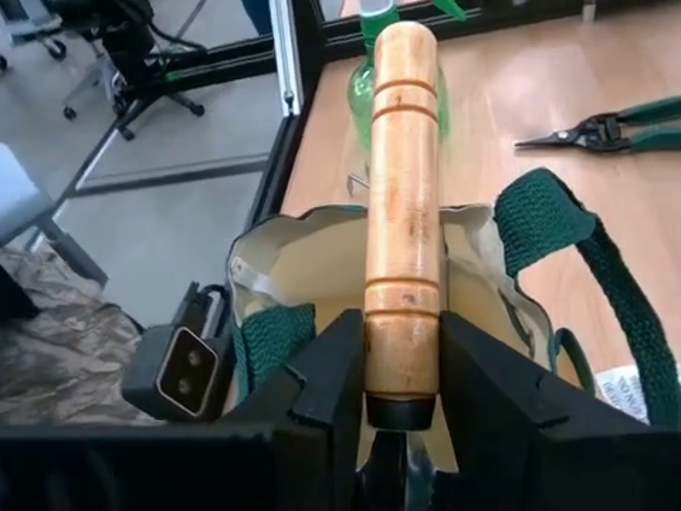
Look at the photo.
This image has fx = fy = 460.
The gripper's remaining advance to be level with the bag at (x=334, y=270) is 7.1 cm.
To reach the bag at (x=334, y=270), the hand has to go left.
